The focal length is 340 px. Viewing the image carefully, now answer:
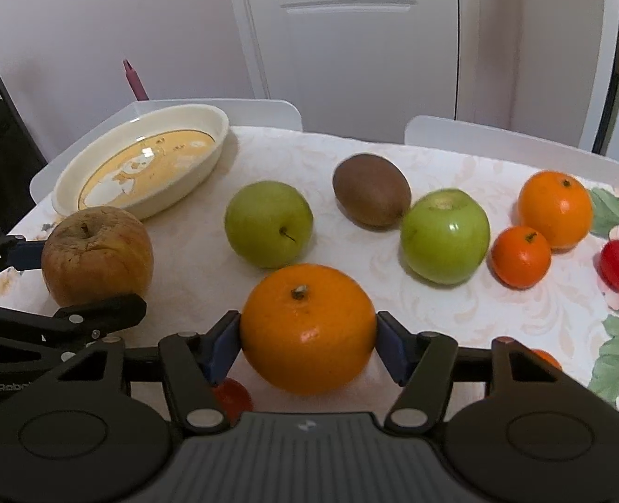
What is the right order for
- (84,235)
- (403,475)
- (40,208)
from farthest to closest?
(40,208) → (84,235) → (403,475)

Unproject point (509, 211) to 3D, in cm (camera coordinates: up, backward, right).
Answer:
(2.9, -22.9, 15.1)

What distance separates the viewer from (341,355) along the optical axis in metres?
0.117

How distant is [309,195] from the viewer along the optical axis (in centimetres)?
27.1

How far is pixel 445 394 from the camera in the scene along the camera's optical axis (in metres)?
0.066

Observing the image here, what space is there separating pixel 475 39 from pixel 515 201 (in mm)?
922

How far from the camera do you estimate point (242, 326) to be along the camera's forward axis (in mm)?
128

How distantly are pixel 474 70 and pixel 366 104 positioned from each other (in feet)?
1.402

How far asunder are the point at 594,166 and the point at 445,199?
0.169m

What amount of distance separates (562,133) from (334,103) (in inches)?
40.97

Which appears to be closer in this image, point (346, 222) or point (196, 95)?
point (346, 222)

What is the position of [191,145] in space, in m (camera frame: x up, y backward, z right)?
(0.114, -0.351, -0.128)

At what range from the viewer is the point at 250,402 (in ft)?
0.495

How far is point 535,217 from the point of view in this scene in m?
0.191

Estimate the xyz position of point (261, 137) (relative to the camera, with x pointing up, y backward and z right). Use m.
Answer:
(0.118, -0.345, -0.049)

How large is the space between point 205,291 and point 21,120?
0.584m

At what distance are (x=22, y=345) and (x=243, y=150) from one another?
279 millimetres

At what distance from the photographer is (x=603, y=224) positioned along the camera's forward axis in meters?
0.201

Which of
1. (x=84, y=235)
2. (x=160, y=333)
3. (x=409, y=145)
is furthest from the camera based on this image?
(x=409, y=145)

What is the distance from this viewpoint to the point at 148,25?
0.803 meters

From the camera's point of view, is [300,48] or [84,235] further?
[300,48]

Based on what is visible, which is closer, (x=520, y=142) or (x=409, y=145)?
(x=520, y=142)

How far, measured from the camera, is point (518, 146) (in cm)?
24.0
